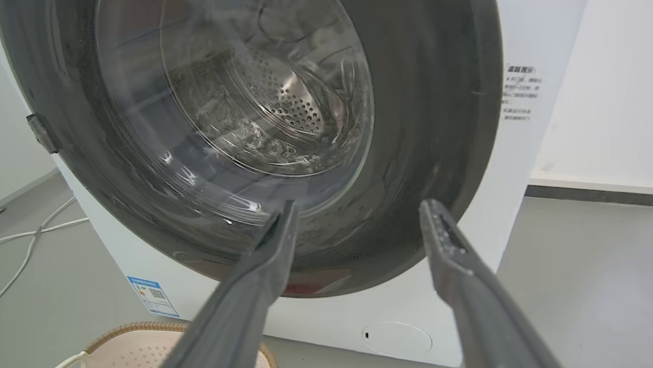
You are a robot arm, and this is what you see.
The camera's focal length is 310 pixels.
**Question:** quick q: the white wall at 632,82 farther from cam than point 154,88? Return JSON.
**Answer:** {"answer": true}

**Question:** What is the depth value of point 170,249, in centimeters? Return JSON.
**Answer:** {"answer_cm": 43.3}

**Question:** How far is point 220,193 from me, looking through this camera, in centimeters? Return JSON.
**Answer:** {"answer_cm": 41.1}

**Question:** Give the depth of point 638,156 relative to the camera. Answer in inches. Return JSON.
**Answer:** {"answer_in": 29.1}

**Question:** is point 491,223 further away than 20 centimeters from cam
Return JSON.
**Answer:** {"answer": true}

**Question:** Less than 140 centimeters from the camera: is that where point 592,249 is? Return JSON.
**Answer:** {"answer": true}

